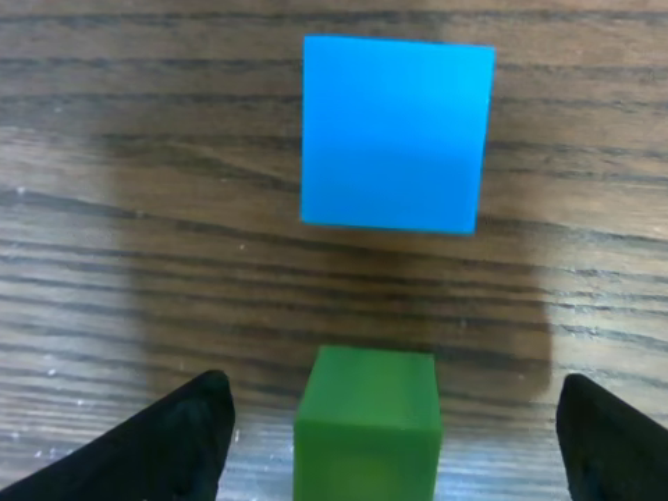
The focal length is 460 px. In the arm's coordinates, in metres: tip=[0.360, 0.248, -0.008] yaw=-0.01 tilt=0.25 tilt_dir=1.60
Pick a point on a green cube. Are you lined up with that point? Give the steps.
Green cube: pixel (368, 419)
Where the gripper would land: (393, 395)
Error right in the picture ≈ -0.004 m
Error up in the picture ≈ 0.006 m, ignoring height (the point only appears below the landing spot because of the viewpoint)
Picture right, in the arm's axes = (cos(yaw), sin(yaw)) = (cos(-0.01), sin(-0.01)) = (1.000, -0.010)
Picture up, in the arm's axes = (-sin(yaw), cos(yaw)) = (0.010, 1.000)
Move = error right × picture right + error up × picture up = -0.004 × (1.000, -0.010) + 0.006 × (0.010, 1.000) = (-0.004, 0.006) m
Goal = tip + move = (0.360, 0.248) + (-0.004, 0.006) = (0.356, 0.254) m
Length of the move = √((-0.004)² + 0.006²) = 0.007 m
Lined up (within 0.02 m)? 0.007 < 0.02, so yes
